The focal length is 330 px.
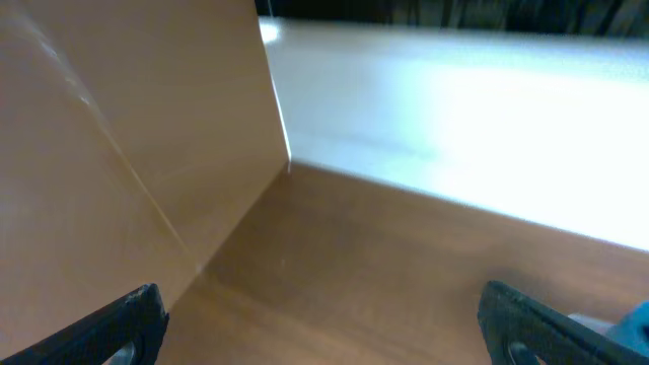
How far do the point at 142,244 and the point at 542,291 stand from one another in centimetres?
76.4

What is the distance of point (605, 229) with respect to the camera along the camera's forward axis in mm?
698

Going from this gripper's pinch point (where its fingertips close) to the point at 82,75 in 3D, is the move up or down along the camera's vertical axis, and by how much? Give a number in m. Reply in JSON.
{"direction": "up", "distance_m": 0.180}

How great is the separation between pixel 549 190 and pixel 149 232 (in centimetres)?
80.8

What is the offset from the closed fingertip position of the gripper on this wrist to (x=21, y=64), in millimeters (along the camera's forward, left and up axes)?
(286, 354, 173)

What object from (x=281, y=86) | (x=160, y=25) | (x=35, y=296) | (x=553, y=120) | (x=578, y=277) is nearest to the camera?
(x=35, y=296)

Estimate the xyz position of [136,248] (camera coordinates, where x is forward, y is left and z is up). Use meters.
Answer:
(0.588, 0.340, -0.118)

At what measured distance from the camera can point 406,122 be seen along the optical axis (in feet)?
2.40

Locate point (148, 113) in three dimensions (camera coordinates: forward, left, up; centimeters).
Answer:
(54.0, 29.2, 11.6)

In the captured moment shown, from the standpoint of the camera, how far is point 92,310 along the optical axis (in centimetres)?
54.6

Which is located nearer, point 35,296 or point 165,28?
point 35,296

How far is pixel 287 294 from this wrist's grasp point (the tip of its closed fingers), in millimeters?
638

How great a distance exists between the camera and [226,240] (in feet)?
2.67

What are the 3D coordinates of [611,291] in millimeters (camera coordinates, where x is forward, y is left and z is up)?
(619, -544, -205)

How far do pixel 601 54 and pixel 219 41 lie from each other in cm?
64.7

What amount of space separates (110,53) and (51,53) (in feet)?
0.24

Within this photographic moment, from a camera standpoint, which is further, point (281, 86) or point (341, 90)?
point (281, 86)

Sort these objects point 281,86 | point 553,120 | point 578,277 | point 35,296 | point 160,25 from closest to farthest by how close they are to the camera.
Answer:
point 35,296, point 160,25, point 553,120, point 578,277, point 281,86

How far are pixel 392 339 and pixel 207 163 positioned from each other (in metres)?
0.51

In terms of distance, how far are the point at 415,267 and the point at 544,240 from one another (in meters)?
0.29

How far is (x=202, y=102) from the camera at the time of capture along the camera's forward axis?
63.6cm

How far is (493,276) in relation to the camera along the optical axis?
66.9cm

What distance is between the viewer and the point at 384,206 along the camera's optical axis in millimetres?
833

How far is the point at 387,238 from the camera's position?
0.76 metres

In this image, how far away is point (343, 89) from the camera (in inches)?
29.36

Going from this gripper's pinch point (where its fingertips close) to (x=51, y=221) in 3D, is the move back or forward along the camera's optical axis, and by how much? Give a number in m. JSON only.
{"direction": "forward", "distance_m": 0.355}

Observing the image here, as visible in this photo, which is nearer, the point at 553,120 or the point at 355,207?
the point at 553,120
